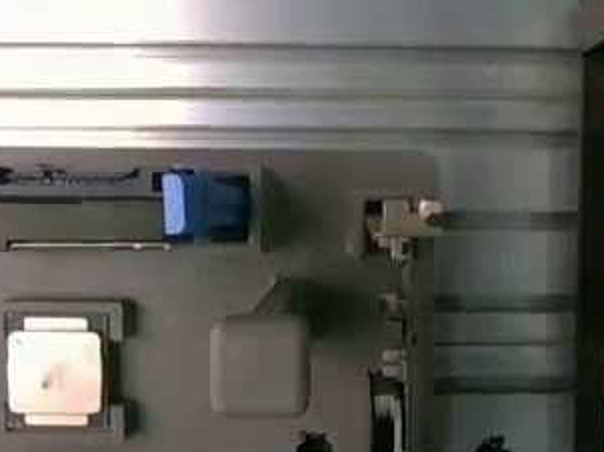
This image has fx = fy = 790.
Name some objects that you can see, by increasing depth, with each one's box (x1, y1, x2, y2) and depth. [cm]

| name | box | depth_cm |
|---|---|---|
| metal bracket | [366, 198, 444, 262] | 25.3 |
| cpu processor | [4, 300, 126, 430] | 35.3 |

